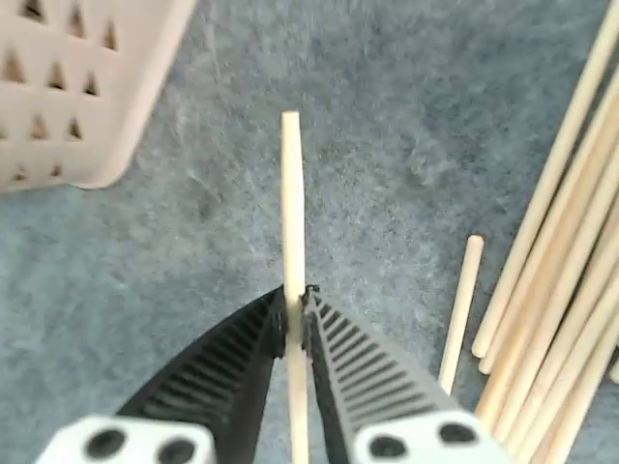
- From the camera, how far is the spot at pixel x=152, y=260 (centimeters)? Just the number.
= 18.1
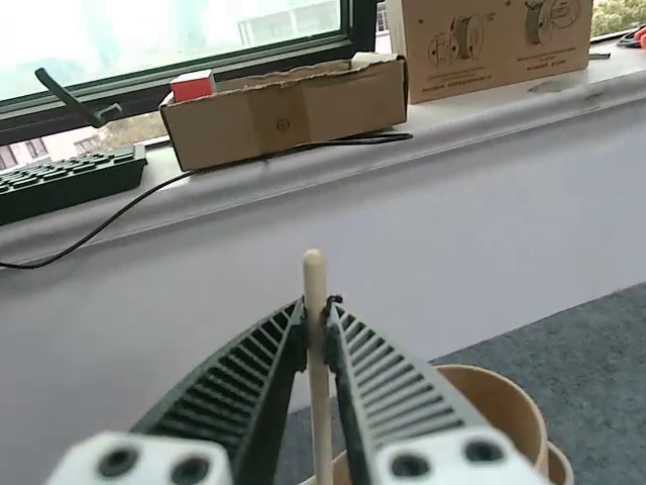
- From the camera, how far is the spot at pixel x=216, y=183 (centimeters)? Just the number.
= 34.1
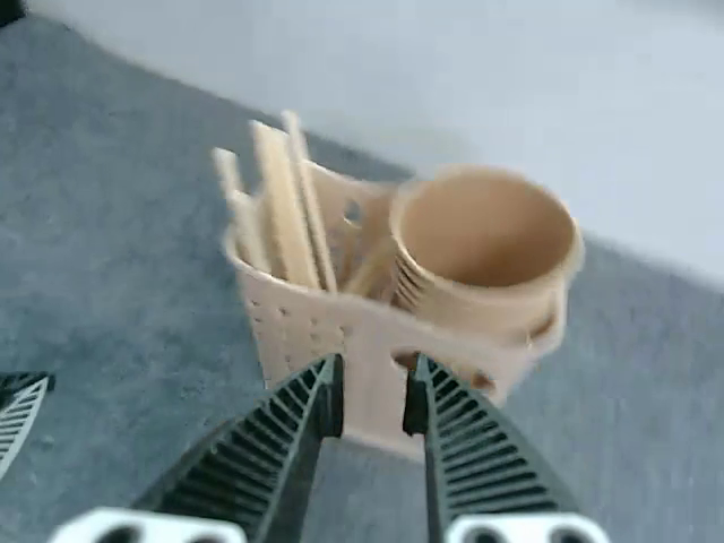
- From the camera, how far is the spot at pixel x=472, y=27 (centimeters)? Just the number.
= 39.1
